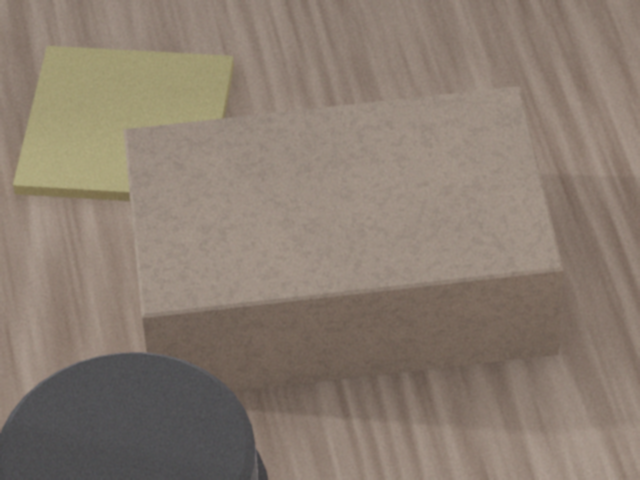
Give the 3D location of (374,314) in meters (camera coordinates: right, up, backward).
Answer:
(0.015, -0.020, -0.740)

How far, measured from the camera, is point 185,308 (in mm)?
730

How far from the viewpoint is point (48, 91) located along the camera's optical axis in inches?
32.76

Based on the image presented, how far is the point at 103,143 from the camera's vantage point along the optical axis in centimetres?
81.7

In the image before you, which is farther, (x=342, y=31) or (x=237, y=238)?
(x=342, y=31)

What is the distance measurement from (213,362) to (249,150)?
0.06 metres

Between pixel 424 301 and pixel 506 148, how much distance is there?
55 millimetres

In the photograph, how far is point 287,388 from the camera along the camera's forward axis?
76.0 centimetres

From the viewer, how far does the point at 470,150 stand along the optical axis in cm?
76.5

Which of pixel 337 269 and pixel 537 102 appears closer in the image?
pixel 337 269

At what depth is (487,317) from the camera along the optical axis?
747mm

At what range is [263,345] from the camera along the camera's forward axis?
2.443ft

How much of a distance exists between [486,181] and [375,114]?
0.133ft

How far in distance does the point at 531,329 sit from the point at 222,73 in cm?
14.2

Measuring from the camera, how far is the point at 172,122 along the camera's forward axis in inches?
32.36

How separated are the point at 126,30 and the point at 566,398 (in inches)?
7.74

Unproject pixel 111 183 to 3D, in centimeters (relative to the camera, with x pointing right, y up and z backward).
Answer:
(-6.2, 1.7, -80.6)

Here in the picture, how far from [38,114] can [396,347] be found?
14.6 cm

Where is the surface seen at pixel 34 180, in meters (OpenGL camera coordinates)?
(-0.085, 0.018, -0.808)

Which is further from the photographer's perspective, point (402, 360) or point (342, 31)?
point (342, 31)

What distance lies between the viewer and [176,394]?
0.61 m
